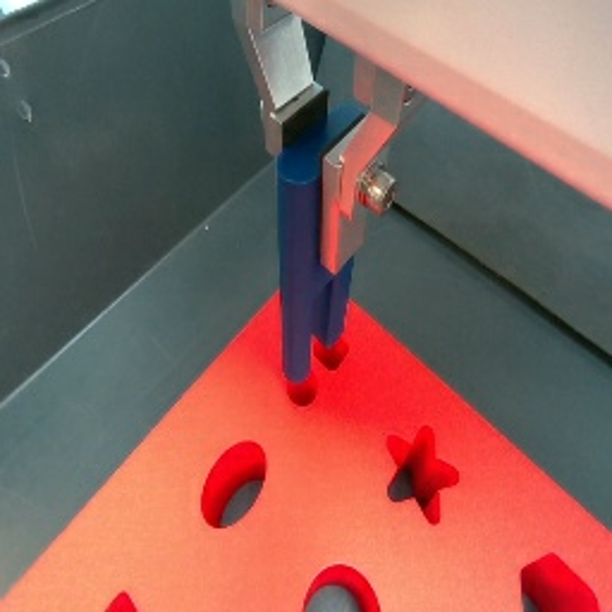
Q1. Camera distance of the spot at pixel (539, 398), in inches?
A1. around 10.3 inches

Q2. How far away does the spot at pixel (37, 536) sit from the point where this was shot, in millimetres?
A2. around 222 millimetres

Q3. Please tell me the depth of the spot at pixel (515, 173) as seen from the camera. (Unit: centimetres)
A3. around 29.1 centimetres

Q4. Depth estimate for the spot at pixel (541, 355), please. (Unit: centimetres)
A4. around 27.7 centimetres

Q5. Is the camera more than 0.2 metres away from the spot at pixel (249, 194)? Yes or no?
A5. yes

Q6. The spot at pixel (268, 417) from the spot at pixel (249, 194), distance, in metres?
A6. around 0.204 metres

